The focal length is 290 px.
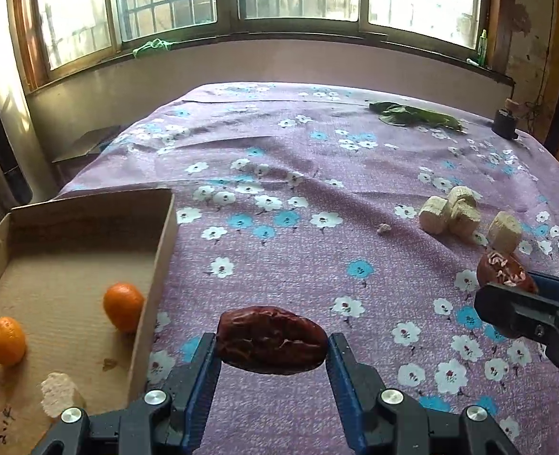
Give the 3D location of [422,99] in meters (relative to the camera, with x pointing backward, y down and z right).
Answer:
(-1.138, -0.602, 0.649)

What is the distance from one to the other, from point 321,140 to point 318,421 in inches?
13.75

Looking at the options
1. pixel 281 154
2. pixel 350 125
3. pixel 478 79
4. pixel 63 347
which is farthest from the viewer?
pixel 478 79

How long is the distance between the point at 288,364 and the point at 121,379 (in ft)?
0.381

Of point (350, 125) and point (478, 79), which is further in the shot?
point (478, 79)

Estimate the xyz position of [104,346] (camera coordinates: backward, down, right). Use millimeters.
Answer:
(-158, 76, -118)

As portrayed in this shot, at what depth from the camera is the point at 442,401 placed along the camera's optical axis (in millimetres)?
134

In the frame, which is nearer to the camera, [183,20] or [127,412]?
[127,412]

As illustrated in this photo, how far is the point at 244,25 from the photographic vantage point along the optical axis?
1174 millimetres

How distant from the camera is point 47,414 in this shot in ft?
0.327

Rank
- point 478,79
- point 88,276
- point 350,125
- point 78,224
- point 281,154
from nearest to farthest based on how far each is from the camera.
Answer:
point 88,276
point 78,224
point 281,154
point 350,125
point 478,79

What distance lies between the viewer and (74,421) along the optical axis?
53 mm

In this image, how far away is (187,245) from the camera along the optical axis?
243 mm

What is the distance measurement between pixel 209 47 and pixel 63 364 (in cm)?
137.3

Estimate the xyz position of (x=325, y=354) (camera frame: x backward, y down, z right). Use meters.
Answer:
(-0.107, 0.050, 0.018)

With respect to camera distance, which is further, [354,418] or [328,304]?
[328,304]

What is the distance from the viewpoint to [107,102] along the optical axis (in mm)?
1325

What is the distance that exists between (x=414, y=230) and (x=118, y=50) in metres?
1.737

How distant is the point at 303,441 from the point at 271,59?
135.0cm

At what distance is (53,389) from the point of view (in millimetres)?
112

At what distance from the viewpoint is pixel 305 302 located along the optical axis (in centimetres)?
19.6

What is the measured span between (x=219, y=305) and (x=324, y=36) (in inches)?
49.98

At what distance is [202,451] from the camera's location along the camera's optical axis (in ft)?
0.386
